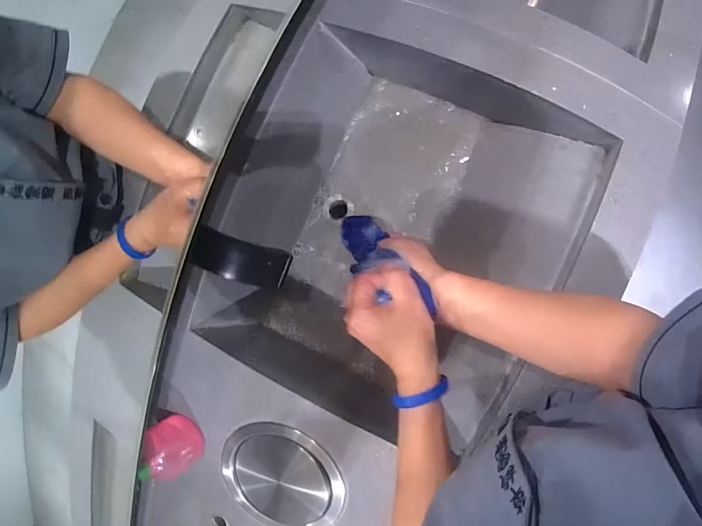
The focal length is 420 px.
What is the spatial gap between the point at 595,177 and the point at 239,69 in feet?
1.757

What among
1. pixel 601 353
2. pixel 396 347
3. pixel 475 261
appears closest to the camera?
pixel 601 353

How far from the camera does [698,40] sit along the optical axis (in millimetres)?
384

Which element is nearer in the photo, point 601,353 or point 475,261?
point 601,353

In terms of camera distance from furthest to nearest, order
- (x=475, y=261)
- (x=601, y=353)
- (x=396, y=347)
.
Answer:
1. (x=475, y=261)
2. (x=396, y=347)
3. (x=601, y=353)

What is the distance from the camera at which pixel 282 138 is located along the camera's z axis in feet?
1.935

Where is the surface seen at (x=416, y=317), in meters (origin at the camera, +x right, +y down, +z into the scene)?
(0.060, 0.050, 0.383)

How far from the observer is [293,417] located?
558 millimetres

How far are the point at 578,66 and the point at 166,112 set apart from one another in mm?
605

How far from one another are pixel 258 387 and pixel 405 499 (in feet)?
0.958

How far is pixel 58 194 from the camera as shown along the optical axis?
399 millimetres

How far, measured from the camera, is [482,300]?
39.1 centimetres

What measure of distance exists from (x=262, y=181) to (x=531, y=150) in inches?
15.99

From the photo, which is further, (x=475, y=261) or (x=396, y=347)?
(x=475, y=261)

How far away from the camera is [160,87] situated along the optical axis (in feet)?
1.923

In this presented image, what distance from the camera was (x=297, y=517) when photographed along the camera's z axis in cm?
56.0

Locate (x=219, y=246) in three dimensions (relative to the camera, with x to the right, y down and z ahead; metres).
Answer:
(-0.137, -0.018, 0.421)

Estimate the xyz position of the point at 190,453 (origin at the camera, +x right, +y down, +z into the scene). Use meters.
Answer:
(-0.262, 0.298, 0.580)

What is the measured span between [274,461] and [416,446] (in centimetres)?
30.2

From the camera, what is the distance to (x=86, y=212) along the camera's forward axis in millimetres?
501

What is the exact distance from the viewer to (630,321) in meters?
0.286

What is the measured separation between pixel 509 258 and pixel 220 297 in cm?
43.6
